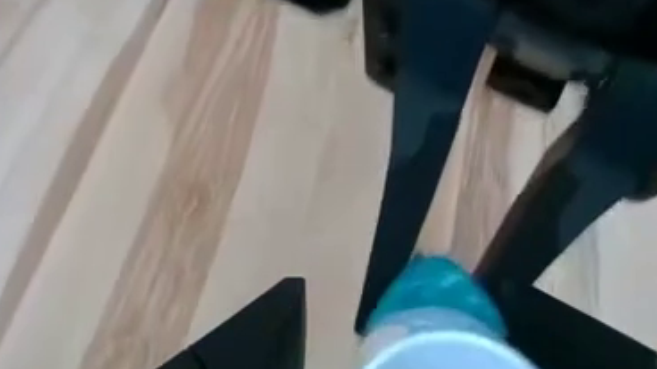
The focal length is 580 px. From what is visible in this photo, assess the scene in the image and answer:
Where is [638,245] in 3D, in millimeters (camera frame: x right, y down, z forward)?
(188, 37, 343)

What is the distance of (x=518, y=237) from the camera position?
12.3 centimetres

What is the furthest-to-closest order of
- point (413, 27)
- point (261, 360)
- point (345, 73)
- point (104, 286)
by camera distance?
point (345, 73)
point (104, 286)
point (413, 27)
point (261, 360)

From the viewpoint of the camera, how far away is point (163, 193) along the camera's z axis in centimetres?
34.5

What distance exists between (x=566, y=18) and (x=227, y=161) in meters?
0.26

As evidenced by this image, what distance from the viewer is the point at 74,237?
1.077 ft

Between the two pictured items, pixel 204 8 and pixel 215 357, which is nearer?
pixel 215 357

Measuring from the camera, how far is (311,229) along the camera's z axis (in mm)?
338

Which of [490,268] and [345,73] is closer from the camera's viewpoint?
[490,268]

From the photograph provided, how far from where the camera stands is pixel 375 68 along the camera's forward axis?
162mm

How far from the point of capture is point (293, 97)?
1.263ft

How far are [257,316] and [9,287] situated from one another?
0.28 metres

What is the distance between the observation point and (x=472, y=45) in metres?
0.12

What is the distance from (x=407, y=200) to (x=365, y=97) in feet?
0.88

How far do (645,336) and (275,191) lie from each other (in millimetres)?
227

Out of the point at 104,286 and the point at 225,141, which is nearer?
the point at 104,286

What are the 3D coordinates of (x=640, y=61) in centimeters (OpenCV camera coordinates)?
(6.3, -2.5, 11.5)

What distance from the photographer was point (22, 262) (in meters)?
0.32

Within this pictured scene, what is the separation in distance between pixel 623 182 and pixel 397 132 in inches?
1.93

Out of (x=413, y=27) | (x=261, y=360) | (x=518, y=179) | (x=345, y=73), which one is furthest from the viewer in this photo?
(x=345, y=73)

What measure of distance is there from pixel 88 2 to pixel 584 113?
0.39 m

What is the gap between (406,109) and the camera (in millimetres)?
130

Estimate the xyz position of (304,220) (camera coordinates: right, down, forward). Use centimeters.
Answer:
(-1.4, 2.1, 34.1)
